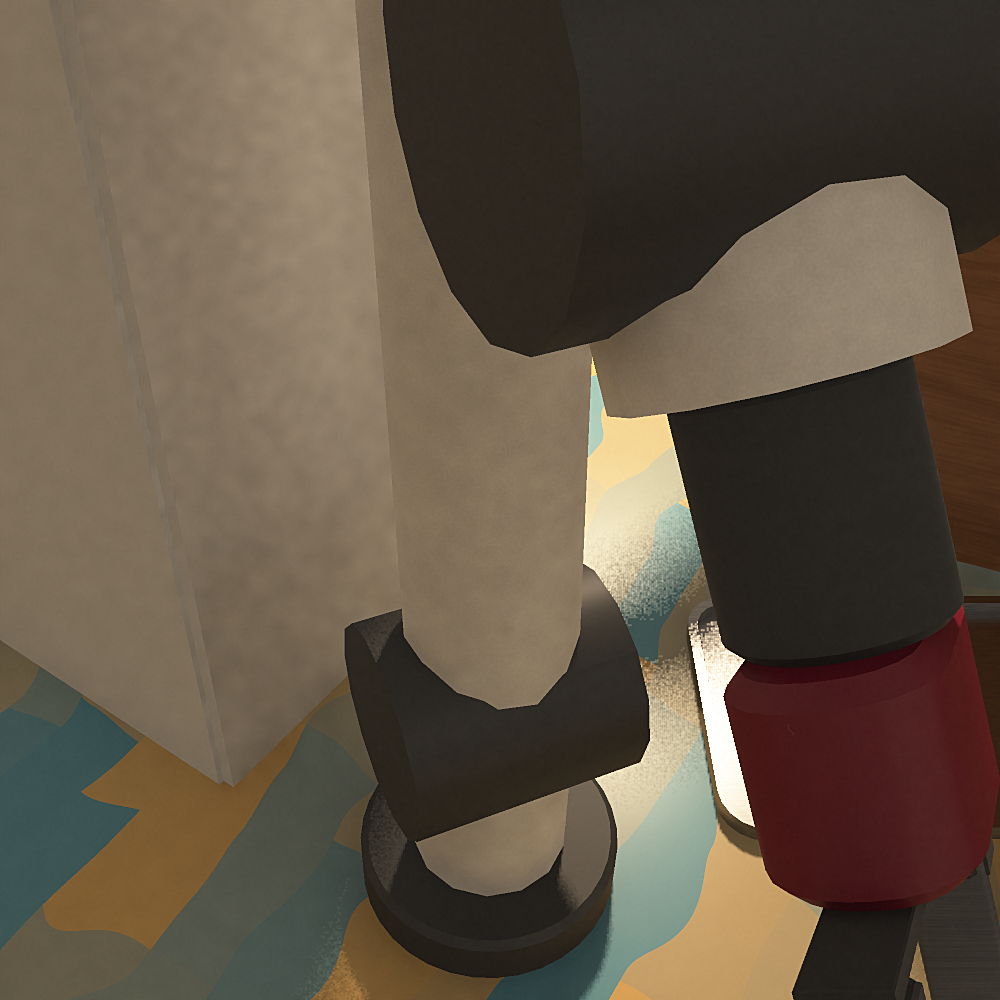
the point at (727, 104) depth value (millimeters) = 226
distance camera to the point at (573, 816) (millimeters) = 699
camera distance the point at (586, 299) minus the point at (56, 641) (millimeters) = -535
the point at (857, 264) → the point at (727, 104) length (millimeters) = 43
